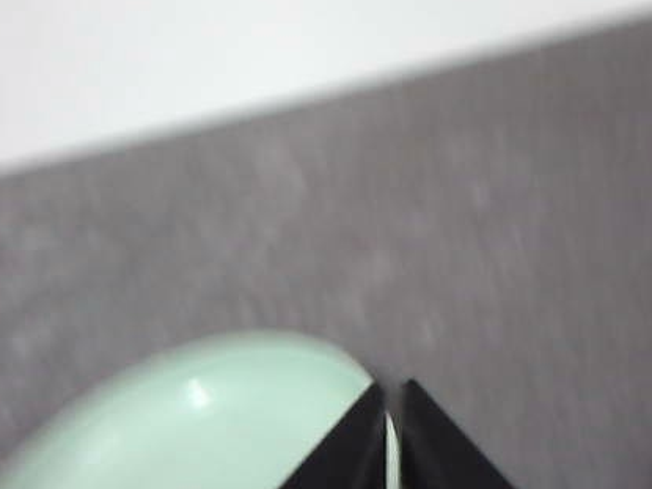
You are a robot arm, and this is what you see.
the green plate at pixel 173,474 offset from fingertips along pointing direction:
166 mm
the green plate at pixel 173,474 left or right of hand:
Left
